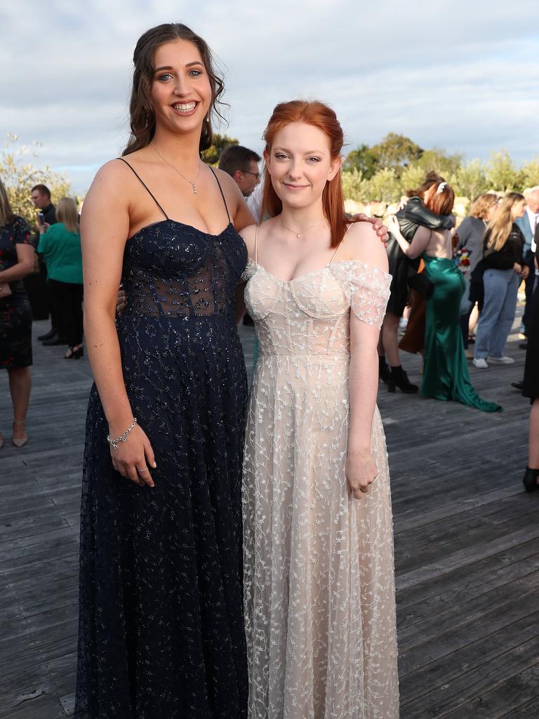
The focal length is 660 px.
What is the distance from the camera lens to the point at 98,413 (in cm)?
183

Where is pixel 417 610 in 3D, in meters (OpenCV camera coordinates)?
(0.60, 1.03, 2.70)

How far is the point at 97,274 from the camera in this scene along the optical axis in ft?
5.50

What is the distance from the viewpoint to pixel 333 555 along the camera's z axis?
186cm

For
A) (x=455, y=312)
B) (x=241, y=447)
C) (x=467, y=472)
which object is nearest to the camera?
(x=241, y=447)

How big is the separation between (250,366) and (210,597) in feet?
17.3

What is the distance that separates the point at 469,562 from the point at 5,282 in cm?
338

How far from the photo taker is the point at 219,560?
1.88m

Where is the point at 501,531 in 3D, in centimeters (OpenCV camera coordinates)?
(120, 88, 341)

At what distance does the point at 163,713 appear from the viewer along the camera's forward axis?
185 cm

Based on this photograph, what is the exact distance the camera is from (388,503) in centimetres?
196

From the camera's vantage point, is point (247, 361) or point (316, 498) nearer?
point (316, 498)

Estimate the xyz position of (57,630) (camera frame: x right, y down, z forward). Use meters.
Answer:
(-0.84, 1.08, 2.63)

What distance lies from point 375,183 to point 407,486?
38301 millimetres

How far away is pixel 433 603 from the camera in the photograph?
2750 millimetres

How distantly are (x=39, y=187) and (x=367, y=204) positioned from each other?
5.34 meters

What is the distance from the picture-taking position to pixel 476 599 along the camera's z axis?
2.78 metres

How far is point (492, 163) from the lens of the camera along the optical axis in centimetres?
3350

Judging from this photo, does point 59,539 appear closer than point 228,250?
No

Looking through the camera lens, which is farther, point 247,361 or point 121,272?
point 247,361

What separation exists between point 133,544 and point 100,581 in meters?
0.13

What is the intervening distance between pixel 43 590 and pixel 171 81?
2225 millimetres

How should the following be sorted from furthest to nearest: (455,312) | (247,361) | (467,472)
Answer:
(247,361), (455,312), (467,472)
